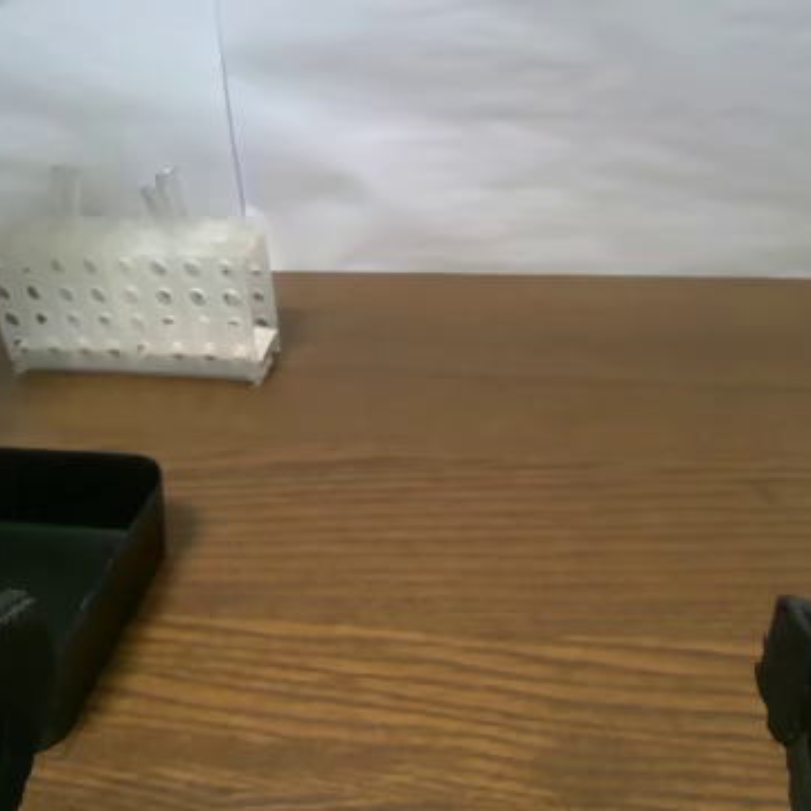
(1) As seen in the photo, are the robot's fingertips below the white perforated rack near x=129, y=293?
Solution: yes
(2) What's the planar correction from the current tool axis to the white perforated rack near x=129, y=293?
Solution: 17.9 centimetres to the left, 7.9 centimetres down
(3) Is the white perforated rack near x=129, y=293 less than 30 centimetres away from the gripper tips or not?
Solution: no
